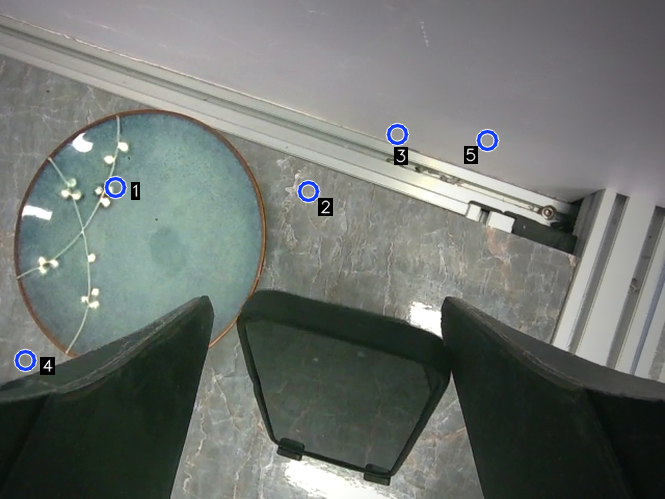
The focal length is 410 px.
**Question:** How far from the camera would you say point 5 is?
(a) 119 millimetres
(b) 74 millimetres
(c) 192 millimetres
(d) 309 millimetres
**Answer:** (d) 309 millimetres

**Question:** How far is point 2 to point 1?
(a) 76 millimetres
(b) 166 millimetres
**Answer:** (b) 166 millimetres

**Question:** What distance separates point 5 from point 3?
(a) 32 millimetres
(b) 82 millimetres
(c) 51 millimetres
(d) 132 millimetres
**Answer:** (b) 82 millimetres

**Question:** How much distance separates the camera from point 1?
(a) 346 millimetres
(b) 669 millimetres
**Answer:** (a) 346 millimetres

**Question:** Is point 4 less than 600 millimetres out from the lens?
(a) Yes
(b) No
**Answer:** (a) Yes

